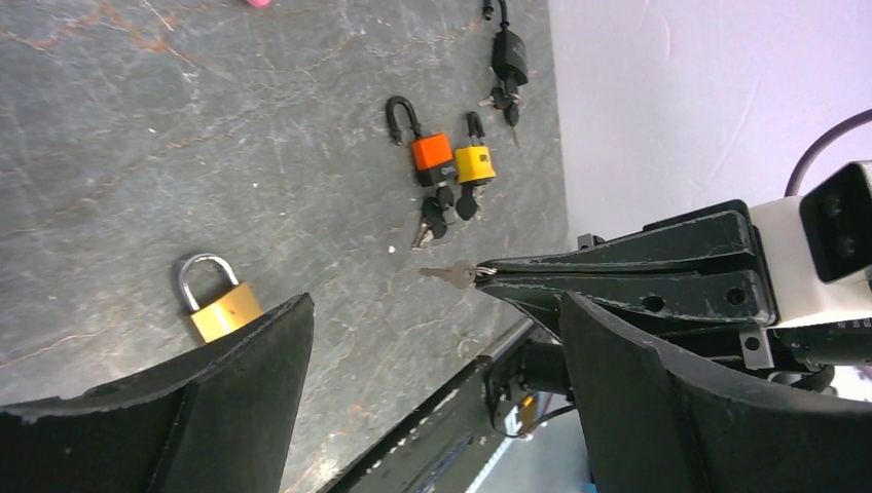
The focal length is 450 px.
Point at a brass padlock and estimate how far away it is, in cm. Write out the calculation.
Position in the image: (222, 317)
Endpoints: (188, 306), (238, 280)
Apparent size = √((238 - 188)² + (306 - 280)²) = 56 px
Actual size ≈ 3.0 cm
Distance from the camera = focal length × actual size / apparent size = 450 × 3.0 / 56 = 24.1 cm
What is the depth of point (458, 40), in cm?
47.9
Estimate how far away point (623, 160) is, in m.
0.743
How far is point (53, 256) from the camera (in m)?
0.196
